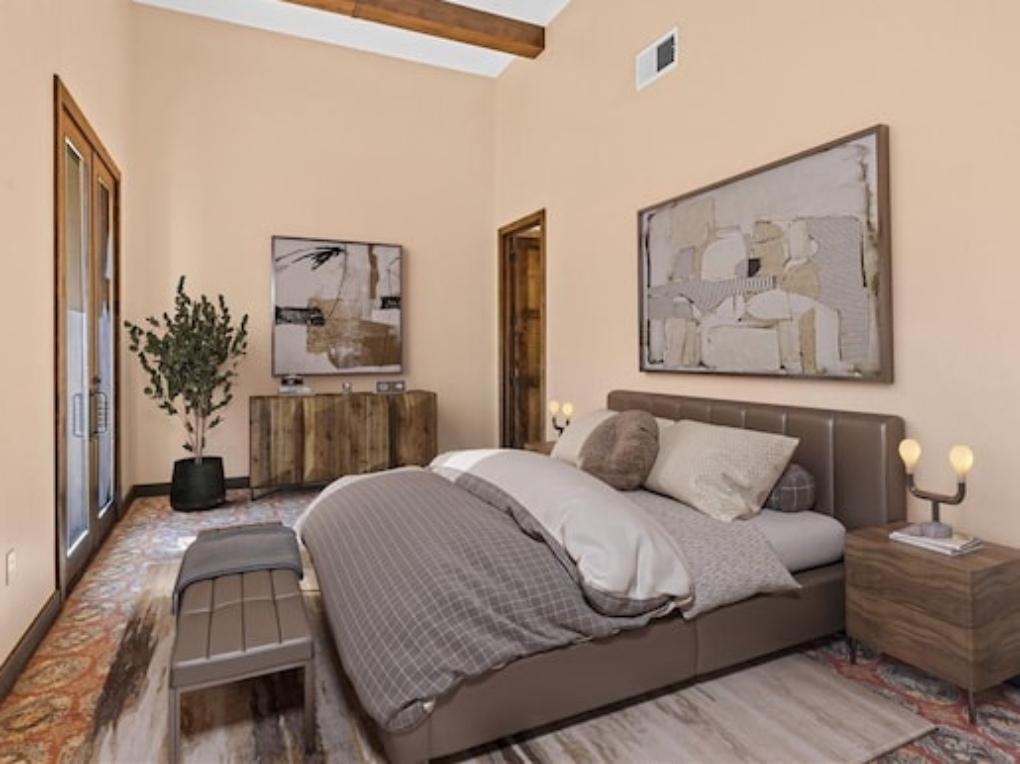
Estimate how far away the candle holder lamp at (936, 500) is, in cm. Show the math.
Edges: (914, 438), (914, 532)
Physical size ≈ 33.2 cm
Apparent size = 532 - 438 = 94 px
Focal length ≈ 580 px
Distance = focal length × physical size / apparent size = 580 × 33.2 / 94 = 204.9 cm
